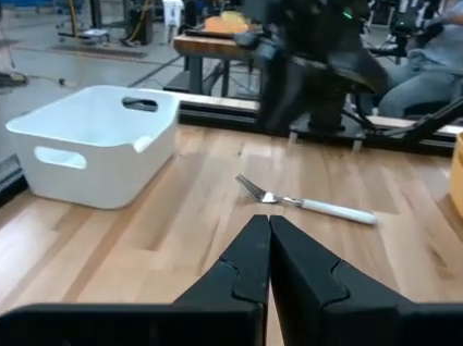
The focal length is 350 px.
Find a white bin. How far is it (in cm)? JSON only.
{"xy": [68, 149], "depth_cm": 35.4}
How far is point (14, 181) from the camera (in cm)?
39.5
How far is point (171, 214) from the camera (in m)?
0.392
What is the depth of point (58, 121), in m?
0.447
